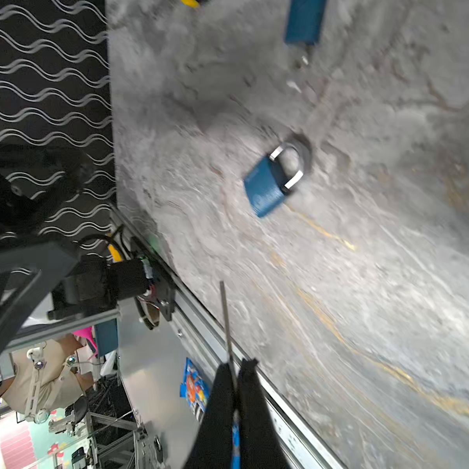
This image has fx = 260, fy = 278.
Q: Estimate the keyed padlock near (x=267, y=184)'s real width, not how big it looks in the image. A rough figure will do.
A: Best guess: 3 cm.
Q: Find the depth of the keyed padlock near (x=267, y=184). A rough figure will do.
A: The depth is 20 cm.
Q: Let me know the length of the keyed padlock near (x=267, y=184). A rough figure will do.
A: Best guess, 6 cm.
